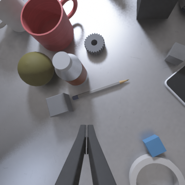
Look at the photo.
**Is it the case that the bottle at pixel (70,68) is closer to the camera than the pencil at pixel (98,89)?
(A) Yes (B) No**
(A) Yes

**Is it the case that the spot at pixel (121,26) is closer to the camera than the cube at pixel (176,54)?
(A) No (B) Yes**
(A) No

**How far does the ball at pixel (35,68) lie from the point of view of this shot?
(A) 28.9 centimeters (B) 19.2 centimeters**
(A) 28.9 centimeters

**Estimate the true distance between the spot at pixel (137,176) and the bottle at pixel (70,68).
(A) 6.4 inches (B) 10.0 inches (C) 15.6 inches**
(B) 10.0 inches

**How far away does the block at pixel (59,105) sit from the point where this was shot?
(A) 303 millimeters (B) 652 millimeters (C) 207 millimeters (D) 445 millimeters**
(A) 303 millimeters

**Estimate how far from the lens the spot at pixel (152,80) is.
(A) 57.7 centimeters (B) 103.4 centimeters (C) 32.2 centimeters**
(C) 32.2 centimeters

